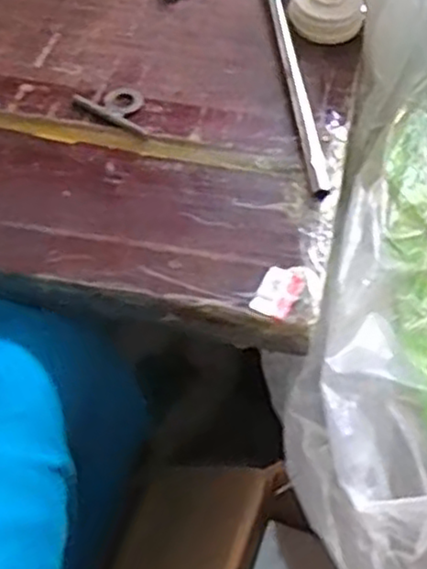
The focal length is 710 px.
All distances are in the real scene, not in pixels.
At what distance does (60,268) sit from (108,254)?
34 millimetres

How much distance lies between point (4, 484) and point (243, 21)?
388 mm

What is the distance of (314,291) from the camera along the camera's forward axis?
491 millimetres

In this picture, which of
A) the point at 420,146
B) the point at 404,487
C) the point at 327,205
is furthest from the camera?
the point at 420,146

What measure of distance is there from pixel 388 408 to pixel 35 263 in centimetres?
26.0

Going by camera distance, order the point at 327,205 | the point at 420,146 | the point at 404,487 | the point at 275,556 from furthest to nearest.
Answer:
1. the point at 275,556
2. the point at 420,146
3. the point at 327,205
4. the point at 404,487

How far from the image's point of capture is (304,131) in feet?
1.737

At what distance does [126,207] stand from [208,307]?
97 millimetres

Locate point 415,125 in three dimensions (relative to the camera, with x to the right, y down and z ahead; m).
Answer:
(0.173, -0.135, 0.579)

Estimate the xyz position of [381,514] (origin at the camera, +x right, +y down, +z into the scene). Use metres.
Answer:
(0.104, 0.136, 0.456)

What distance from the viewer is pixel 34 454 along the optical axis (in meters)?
0.527

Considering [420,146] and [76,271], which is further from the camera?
[420,146]

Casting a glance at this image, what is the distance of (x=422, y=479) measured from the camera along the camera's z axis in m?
0.468

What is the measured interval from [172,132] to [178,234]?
86 mm

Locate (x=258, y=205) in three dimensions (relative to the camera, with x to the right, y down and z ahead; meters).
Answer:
(0.033, -0.058, 0.520)

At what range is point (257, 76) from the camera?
0.569 metres

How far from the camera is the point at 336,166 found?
535 millimetres

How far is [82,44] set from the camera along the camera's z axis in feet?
1.864

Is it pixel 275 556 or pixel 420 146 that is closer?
pixel 420 146

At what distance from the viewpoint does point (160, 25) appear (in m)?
0.584

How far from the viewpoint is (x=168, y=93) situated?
0.553 metres

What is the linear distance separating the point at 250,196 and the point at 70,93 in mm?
166
